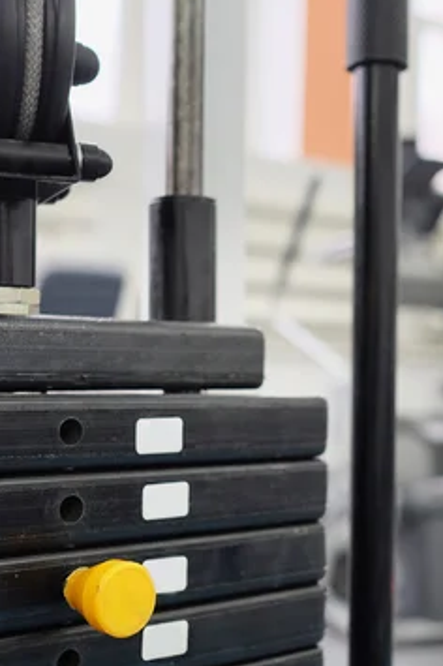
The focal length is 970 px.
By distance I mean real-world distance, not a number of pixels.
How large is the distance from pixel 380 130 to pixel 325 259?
1972mm

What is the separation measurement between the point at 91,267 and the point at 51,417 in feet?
7.62

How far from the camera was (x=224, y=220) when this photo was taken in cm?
77

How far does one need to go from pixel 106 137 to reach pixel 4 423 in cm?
256

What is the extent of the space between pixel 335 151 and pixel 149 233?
11.1 ft

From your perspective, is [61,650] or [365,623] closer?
[61,650]

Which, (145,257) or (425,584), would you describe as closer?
(145,257)

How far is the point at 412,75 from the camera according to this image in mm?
4287

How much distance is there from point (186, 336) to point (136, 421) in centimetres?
6

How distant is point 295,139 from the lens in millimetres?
3828

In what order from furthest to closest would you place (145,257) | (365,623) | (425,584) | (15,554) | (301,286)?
(301,286) → (425,584) → (145,257) → (365,623) → (15,554)

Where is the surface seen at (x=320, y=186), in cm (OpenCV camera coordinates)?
(34, -50, 334)

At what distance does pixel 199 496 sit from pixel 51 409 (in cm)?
10

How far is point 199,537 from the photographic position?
50 centimetres

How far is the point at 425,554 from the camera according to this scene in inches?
99.4

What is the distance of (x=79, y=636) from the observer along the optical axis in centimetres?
46

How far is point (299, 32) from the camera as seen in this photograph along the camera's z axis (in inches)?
148

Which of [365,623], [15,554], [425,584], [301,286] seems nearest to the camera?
[15,554]

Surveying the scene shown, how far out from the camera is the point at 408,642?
239 cm

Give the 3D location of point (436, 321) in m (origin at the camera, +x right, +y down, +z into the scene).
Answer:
(0.91, -0.05, 4.08)

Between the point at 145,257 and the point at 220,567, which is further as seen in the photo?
the point at 145,257

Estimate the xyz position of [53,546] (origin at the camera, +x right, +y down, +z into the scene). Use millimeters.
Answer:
(-78, 99, 452)

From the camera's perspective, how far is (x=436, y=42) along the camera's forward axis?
450 cm
